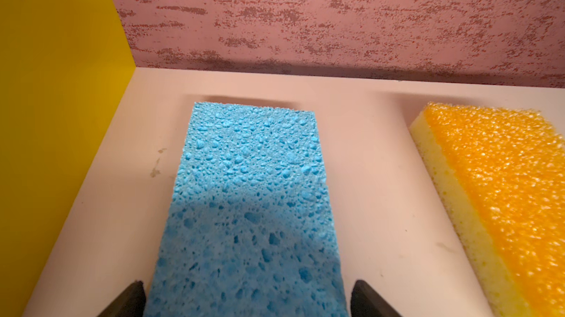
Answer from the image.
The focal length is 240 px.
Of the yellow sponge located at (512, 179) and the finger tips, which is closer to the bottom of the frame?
The finger tips are nearer the bottom of the frame than the yellow sponge located at (512, 179).
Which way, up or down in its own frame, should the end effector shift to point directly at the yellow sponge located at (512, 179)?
To aim directly at the yellow sponge located at (512, 179), the end effector must shift, in its own frame, up.
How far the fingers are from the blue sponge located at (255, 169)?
Measured at the fingertips, my distance to the blue sponge located at (255, 169) is 4.8 centimeters.
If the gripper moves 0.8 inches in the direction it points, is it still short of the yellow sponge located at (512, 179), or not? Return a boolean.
true
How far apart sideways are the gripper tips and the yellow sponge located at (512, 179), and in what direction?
The left/right displacement of the yellow sponge located at (512, 179) relative to the tool tip is 13.1 centimeters to the right.
